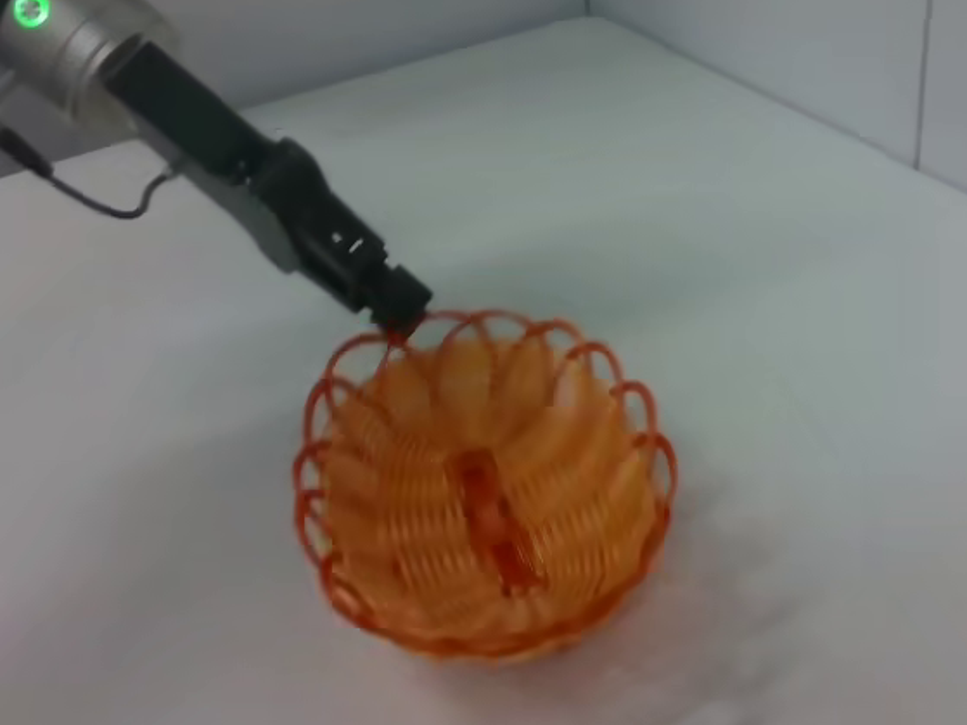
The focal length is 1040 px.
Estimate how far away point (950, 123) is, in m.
0.592
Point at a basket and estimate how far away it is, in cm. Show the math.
Pixel: (486, 487)
Opposite edges: (296, 485), (675, 485)
Size in the image = 675 - 296 = 379 px
Physical size ~ 16.3 cm
Depth = focal length * physical size / size in the image = 1040 * 16.3 / 379 = 44.7 cm
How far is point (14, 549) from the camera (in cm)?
47.1
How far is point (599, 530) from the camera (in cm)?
39.7
